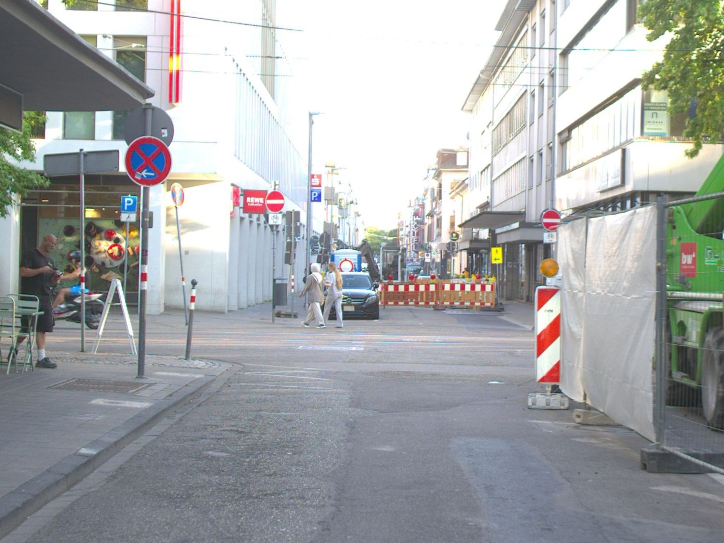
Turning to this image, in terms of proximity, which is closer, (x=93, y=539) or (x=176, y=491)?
(x=93, y=539)

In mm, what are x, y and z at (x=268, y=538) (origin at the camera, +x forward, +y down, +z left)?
(8995, 1450, 513)

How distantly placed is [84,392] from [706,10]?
24.5 metres

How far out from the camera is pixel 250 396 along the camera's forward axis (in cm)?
1889

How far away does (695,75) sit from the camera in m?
39.7

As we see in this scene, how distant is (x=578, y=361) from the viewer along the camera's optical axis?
1737 centimetres

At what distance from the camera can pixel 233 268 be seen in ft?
157

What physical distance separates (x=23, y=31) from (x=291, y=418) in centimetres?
446

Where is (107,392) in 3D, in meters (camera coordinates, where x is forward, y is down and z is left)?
(17.67, 1.29, 2.73)

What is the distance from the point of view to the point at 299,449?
1329cm

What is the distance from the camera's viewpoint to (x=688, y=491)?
11050 millimetres

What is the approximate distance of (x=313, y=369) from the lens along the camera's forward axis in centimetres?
2353

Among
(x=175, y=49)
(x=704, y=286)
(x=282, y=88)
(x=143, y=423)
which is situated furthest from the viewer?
(x=282, y=88)

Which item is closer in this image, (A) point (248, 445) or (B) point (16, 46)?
(A) point (248, 445)

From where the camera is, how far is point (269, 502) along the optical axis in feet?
34.1

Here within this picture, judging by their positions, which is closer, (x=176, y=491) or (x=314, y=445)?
(x=176, y=491)

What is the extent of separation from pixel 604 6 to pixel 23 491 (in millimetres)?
45307

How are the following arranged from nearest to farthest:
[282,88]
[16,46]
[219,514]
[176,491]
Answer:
[219,514] < [176,491] < [16,46] < [282,88]

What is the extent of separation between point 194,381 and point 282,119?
152 ft

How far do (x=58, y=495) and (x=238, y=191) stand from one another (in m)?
37.5

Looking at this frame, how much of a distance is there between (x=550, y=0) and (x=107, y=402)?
194 feet

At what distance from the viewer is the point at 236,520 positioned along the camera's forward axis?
9.77 meters

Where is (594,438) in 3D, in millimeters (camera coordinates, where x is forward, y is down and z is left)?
(14415, 1457, -2049)
